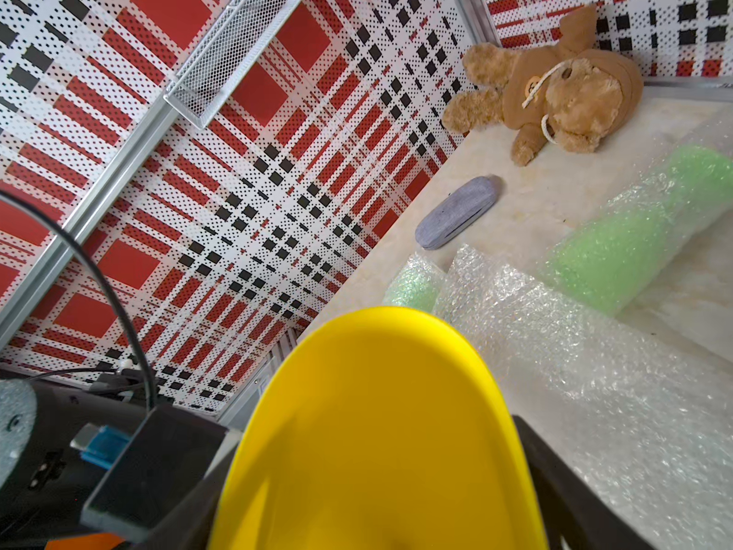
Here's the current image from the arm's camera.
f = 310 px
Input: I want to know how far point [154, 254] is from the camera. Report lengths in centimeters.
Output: Approx. 58.1cm.
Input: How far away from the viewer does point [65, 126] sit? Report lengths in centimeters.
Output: Approx. 46.3cm.
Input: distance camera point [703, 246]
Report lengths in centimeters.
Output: Approx. 30.9cm.
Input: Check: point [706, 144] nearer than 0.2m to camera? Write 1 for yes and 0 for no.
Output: 0
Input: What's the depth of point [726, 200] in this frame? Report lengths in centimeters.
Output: Approx. 27.7cm.
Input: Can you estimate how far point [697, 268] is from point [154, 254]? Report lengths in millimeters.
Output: Approx. 784mm.
